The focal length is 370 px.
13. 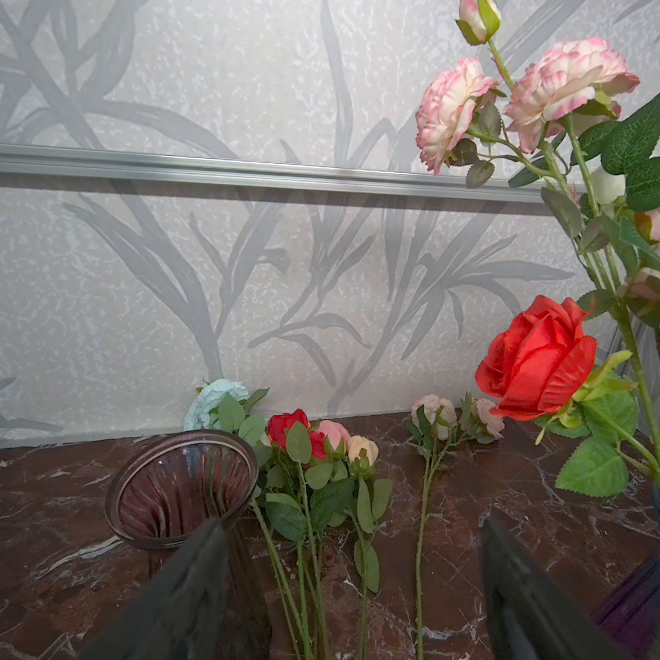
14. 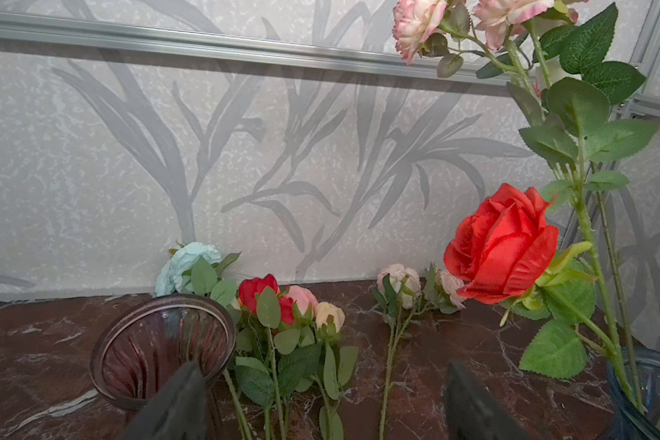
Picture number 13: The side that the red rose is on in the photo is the right.
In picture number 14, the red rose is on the right.
